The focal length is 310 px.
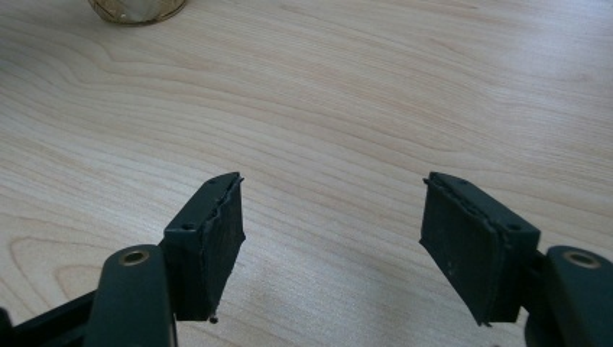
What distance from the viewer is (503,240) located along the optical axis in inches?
2.63

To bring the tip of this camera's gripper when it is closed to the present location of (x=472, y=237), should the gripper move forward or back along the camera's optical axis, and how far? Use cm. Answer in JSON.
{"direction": "back", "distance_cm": 3.7}

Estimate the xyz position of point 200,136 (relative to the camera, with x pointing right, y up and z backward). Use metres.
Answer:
(-0.056, 0.020, -0.167)

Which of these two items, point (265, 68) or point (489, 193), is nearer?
point (489, 193)

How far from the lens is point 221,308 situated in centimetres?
11.8

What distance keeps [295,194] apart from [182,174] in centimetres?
5.7

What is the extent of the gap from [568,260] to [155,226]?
141 mm

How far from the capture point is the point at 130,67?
20.2cm

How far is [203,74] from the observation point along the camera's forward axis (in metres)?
0.197

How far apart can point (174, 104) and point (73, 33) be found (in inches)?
4.71

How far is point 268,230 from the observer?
0.136 metres

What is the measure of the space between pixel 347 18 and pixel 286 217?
0.169m

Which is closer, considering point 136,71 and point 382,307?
point 382,307

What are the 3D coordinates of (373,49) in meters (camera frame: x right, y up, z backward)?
(0.046, 0.083, -0.209)

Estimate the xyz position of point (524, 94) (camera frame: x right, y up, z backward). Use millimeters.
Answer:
(129, 47, -183)

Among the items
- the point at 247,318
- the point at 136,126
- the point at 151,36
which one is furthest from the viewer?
the point at 151,36

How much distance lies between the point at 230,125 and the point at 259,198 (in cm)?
5.1

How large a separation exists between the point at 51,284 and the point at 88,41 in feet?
0.577

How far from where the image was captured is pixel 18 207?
0.472 feet

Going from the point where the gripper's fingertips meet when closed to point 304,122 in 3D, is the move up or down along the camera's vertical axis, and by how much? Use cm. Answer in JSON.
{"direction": "up", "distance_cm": 3.7}

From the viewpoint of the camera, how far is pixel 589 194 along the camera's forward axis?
5.68 inches

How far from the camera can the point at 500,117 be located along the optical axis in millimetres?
172

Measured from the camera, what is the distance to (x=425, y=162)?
0.510 feet

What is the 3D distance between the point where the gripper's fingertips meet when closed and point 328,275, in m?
0.034

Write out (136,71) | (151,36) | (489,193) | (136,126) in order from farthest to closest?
1. (151,36)
2. (136,71)
3. (136,126)
4. (489,193)

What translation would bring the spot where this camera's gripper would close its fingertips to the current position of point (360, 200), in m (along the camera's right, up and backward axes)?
(0.016, -0.004, -0.031)

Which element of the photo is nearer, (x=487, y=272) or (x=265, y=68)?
(x=487, y=272)
